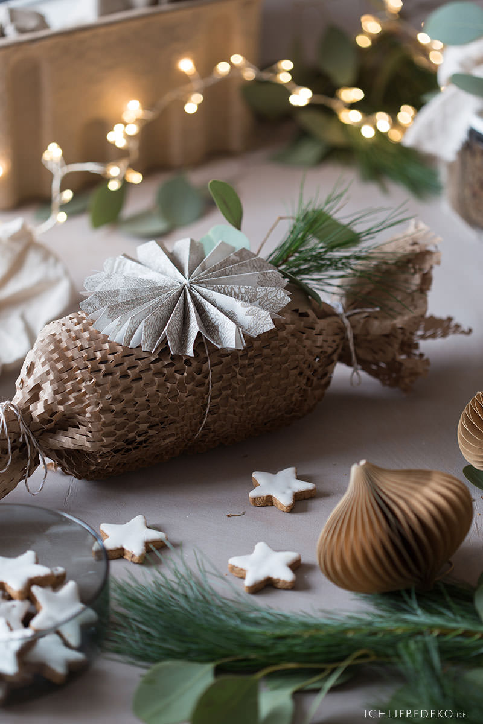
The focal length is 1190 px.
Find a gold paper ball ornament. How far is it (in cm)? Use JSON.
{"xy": [394, 529], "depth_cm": 56.5}
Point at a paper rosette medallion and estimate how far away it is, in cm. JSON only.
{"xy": [185, 297], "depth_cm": 65.0}
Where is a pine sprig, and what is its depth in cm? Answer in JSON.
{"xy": [334, 246], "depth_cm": 70.1}
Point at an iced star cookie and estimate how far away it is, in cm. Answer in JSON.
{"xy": [265, 568], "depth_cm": 60.4}
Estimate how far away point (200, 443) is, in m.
0.679
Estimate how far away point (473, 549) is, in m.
0.617
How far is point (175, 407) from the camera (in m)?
0.647
